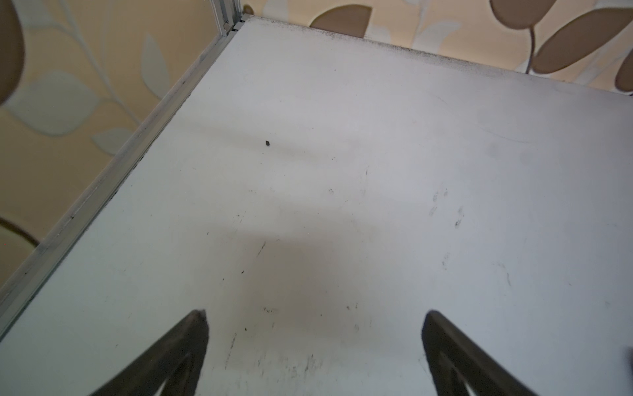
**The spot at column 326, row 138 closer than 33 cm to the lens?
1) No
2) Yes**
2

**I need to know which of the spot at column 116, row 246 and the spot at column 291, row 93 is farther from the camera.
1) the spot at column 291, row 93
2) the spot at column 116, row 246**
1

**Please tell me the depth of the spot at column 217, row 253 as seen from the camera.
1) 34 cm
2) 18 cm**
2

